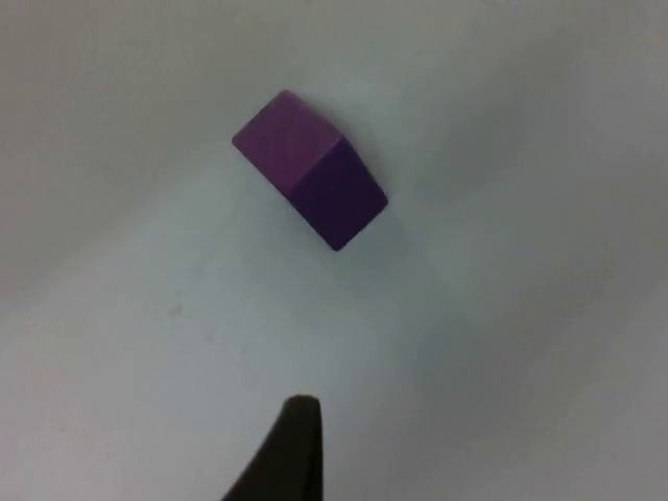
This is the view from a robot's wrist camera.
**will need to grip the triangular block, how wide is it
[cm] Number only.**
2.8

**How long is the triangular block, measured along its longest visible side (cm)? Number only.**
5.6

